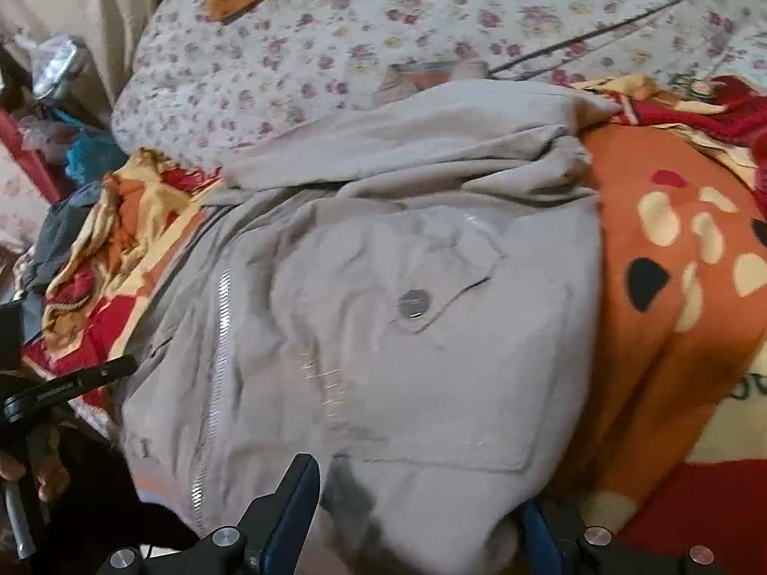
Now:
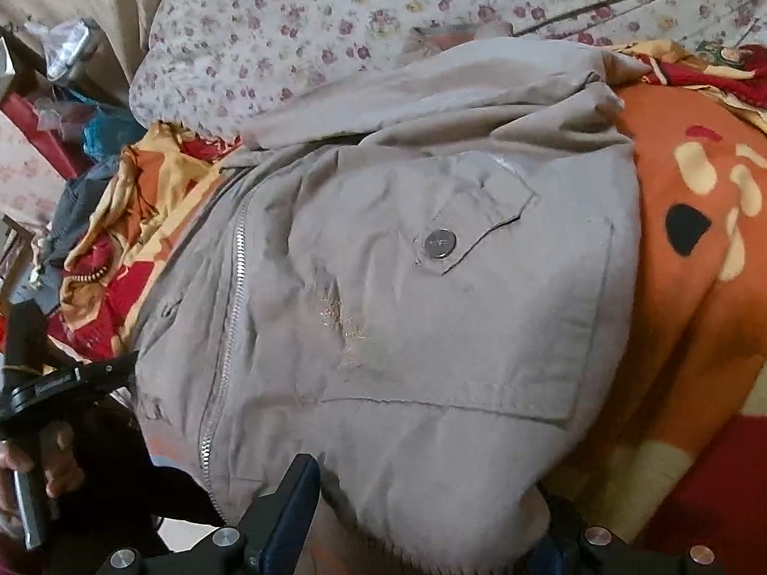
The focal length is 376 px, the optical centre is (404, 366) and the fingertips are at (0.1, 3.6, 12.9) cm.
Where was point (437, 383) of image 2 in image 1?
[412, 440]
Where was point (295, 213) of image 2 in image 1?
[276, 267]
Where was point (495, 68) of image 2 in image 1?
[466, 118]
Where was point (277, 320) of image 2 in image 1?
[261, 371]
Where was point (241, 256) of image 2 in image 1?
[225, 309]
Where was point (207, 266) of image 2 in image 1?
[192, 315]
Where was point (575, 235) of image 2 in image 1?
[539, 297]
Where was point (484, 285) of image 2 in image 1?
[455, 345]
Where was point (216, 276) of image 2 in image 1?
[201, 326]
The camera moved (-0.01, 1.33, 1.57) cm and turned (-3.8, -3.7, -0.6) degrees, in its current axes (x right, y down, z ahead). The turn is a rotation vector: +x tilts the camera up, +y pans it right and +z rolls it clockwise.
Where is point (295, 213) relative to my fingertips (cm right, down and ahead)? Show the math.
Match in image 1: (276, 267)
Lens distortion: too large to triangulate
Depth by eye ≈ 20.3 cm
Right of the camera ≈ -6.4 cm
Down from the camera ≈ -9.1 cm
From the fingertips = (right, down, depth) − fingertips = (-6.4, -9.1, 20.3) − (0.1, 3.6, 12.9) = (-6.5, -12.7, 7.4) cm
Would the fingertips close on that exact spot? no
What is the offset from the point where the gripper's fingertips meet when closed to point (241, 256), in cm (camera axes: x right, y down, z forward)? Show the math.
Match in image 1: (225, 309)
Lens distortion: too large to triangulate
Depth by eye ≈ 20.0 cm
Right of the camera ≈ -9.6 cm
Down from the camera ≈ -6.5 cm
From the fingertips = (right, down, depth) − fingertips = (-9.6, -6.5, 20.0) − (0.1, 3.6, 12.9) = (-9.7, -10.1, 7.1) cm
Would the fingertips close on that exact spot? no
